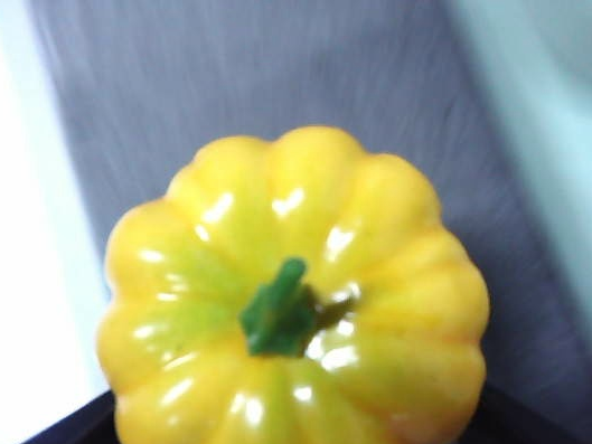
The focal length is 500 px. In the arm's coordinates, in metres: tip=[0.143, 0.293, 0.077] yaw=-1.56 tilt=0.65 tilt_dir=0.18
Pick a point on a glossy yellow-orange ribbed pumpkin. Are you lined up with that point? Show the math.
Glossy yellow-orange ribbed pumpkin: pixel (292, 324)
Going straight down, the gripper lands at: (302, 387)
Gap right in the image ≈ 0.003 m
Gap up in the image ≈ 0.009 m
Image right, in the arm's axes = (cos(yaw), sin(yaw)) = (cos(-1.56), sin(-1.56)) = (0.011, -1.000)
Image up, in the arm's axes = (-sin(yaw), cos(yaw)) = (1.000, 0.011)
Move = gap right × image right + gap up × image up = 0.003 × (0.011, -1.000) + 0.009 × (1.000, 0.011) = (0.009, -0.003) m
Target = tip + move = (0.143, 0.293) + (0.009, -0.003) = (0.152, 0.290) m
Length of the move = √(0.009² + (-0.003)²) = 0.009 m
Lined up (within 0.02 m)? 0.009 < 0.02, so yes
